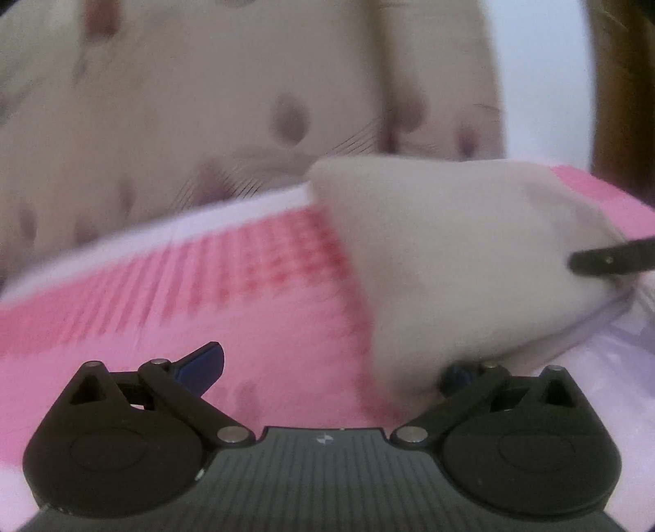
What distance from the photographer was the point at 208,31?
0.292 metres

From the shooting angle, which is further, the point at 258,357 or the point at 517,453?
the point at 258,357

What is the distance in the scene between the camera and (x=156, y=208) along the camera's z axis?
401mm

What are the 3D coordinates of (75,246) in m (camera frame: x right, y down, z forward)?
(-0.429, -0.043, 0.398)

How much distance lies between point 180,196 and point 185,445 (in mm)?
425

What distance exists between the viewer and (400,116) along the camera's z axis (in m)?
0.392

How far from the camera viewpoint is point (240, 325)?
20.4 centimetres

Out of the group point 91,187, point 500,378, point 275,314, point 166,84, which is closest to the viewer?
point 500,378

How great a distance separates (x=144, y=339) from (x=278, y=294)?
111mm

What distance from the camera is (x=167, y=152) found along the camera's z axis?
367 millimetres

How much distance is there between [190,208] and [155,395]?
40.1cm

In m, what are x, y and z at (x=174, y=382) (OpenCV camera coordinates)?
(-0.045, 0.033, 0.080)

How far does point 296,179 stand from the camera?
44.2cm

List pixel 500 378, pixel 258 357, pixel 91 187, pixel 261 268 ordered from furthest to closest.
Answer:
pixel 91 187
pixel 261 268
pixel 258 357
pixel 500 378

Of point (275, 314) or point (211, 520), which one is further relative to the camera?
point (275, 314)

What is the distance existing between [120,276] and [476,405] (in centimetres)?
35.2

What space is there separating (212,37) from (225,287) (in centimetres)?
33.8

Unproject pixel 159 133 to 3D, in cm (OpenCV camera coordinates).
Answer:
(-22.8, -19.2, 34.9)

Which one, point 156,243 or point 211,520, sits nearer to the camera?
point 211,520

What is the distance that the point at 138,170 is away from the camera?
14.34 inches

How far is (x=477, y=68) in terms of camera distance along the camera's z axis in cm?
37.8

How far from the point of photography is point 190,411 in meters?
0.067

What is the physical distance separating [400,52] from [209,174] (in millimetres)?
321
